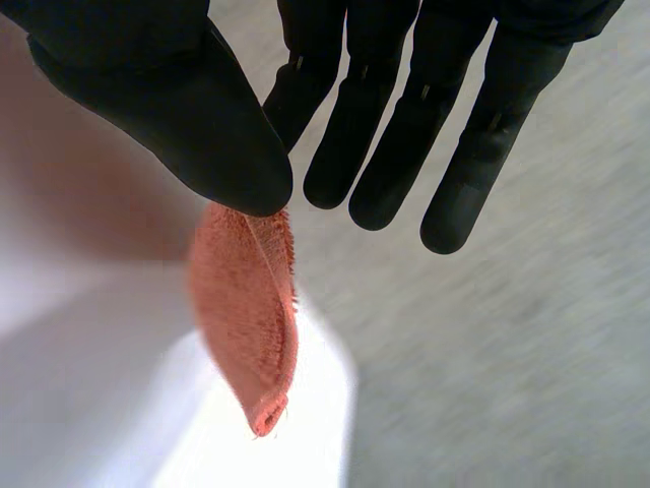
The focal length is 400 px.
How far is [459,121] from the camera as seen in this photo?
20.33 inches

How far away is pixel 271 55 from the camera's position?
53.2cm

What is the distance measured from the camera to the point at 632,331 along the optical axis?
54.6 centimetres

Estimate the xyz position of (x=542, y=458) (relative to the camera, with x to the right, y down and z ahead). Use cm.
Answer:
(34.2, 33.5, 61.1)

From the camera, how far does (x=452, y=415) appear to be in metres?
0.618

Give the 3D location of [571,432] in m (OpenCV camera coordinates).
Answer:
(0.375, 0.288, 0.594)

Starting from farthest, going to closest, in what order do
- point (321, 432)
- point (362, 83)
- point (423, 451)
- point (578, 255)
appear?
1. point (423, 451)
2. point (578, 255)
3. point (321, 432)
4. point (362, 83)

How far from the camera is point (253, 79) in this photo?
54.3cm

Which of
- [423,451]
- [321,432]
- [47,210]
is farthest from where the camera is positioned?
[423,451]

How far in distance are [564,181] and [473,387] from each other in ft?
1.058

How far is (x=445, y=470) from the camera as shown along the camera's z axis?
0.643 metres

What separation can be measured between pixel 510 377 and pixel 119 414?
0.538 m

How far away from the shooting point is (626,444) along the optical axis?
58.5 cm

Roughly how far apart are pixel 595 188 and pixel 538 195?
69mm

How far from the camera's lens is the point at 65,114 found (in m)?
0.383

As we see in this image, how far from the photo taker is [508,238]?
0.542 metres

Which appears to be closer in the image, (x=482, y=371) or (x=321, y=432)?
(x=321, y=432)

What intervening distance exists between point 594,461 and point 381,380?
0.340 metres

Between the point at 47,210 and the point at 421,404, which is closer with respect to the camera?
the point at 47,210

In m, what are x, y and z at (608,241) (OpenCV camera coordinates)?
(0.379, 0.001, 0.523)

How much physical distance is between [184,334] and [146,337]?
0.133ft

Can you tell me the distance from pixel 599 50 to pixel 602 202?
0.186m
